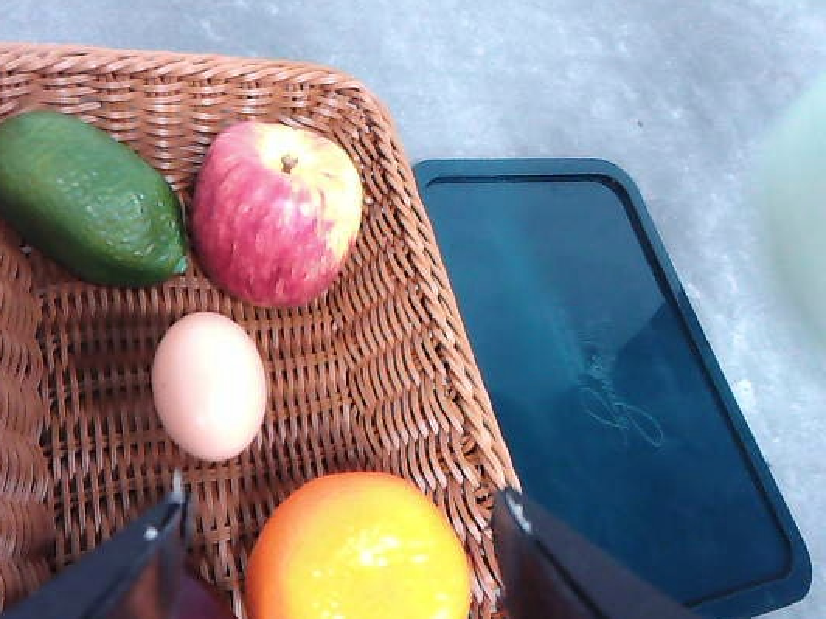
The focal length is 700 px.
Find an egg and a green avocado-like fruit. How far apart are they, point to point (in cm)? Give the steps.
Egg: pixel (210, 380), depth ≈ 26.1 cm
Green avocado-like fruit: pixel (78, 194), depth ≈ 26.5 cm
Offset across the image ≈ 8.6 cm
Depth offset = 26.5 − 26.1 = 0.4 cm
Total distance = √(offset across the image² + depth offset²) = √(8.6² + 0.4²) = 8.6 cm
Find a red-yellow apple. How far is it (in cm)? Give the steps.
Pixel: (278, 194)
Edges: (255, 303), (295, 129)
Size in pixels = √((295 − 255)² + (303 − 129)²) = 179 px
True size ≈ 7.5 cm
Distance = focal length × true size / size in pixels = 700 × 7.5 / 179 = 29.3 cm
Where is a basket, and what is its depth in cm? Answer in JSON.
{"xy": [44, 447], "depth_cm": 27.2}
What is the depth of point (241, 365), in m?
0.269
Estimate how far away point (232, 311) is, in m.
0.323
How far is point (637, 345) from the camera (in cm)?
40.1
